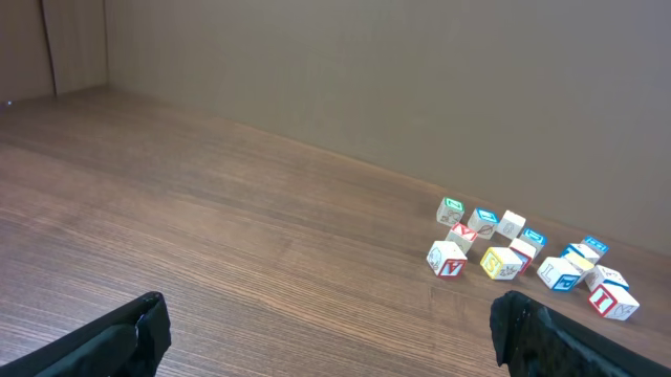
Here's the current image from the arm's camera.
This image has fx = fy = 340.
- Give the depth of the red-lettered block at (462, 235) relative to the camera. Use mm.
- approximately 433 millimeters
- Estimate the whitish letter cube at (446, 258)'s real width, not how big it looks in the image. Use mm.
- approximately 43 millimeters
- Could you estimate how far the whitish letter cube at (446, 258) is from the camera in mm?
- approximately 384 millimeters
